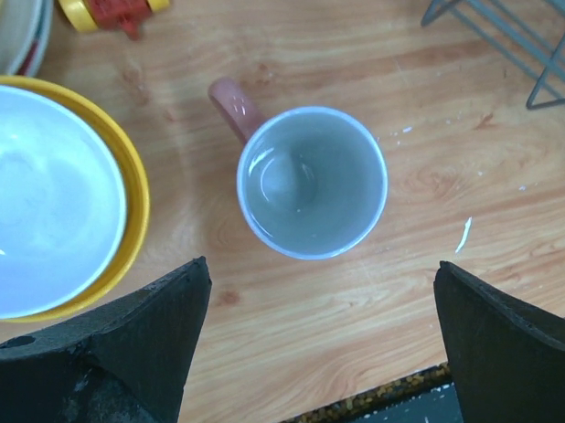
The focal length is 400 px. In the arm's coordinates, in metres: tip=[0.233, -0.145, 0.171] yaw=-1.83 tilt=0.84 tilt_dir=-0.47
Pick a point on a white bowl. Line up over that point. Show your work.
White bowl: pixel (28, 203)
Going straight down, the gripper lands at: (294, 244)
Error right in the picture ≈ -0.146 m
Error up in the picture ≈ 0.020 m
Picture right, in the arm's axes = (cos(yaw), sin(yaw)) = (cos(-1.83), sin(-1.83)) = (-0.256, -0.967)
Picture up, in the arm's axes = (-sin(yaw), cos(yaw)) = (0.967, -0.256)
Move = error right × picture right + error up × picture up = -0.146 × (-0.256, -0.967) + 0.020 × (0.967, -0.256) = (0.057, 0.136) m
New position = tip + move = (0.233, -0.145) + (0.057, 0.136) = (0.290, -0.009) m
Distance to move = √(0.057² + 0.136²) = 0.147 m
Already lined up (within 0.02 m)? 0.147 ≥ 0.02, so no
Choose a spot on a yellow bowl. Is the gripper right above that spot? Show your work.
Yellow bowl: pixel (50, 89)
Going straight down, the gripper lands at: (294, 244)
Error right in the picture ≈ -0.122 m
Error up in the picture ≈ 0.078 m
Picture right, in the arm's axes = (cos(yaw), sin(yaw)) = (cos(-1.83), sin(-1.83)) = (-0.256, -0.967)
Picture up, in the arm's axes = (-sin(yaw), cos(yaw)) = (0.967, -0.256)
Move = error right × picture right + error up × picture up = -0.122 × (-0.256, -0.967) + 0.078 × (0.967, -0.256) = (0.107, 0.098) m
New position = tip + move = (0.233, -0.145) + (0.107, 0.098) = (0.340, -0.047) m
Distance to move = √(0.107² + 0.098²) = 0.145 m
Lined up (within 0.02 m)? 0.145 ≥ 0.02, so no
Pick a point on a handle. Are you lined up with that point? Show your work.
Handle: pixel (233, 103)
Going straight down, the gripper lands at: (294, 244)
Error right in the picture ≈ -0.032 m
Error up in the picture ≈ 0.075 m
Picture right, in the arm's axes = (cos(yaw), sin(yaw)) = (cos(-1.83), sin(-1.83)) = (-0.256, -0.967)
Picture up, in the arm's axes = (-sin(yaw), cos(yaw)) = (0.967, -0.256)
Move = error right × picture right + error up × picture up = -0.032 × (-0.256, -0.967) + 0.075 × (0.967, -0.256) = (0.081, 0.012) m
New position = tip + move = (0.233, -0.145) + (0.081, 0.012) = (0.314, -0.133) m
Distance to move = √(0.081² + 0.012²) = 0.082 m
Lined up (within 0.02 m)? 0.082 ≥ 0.02, so no
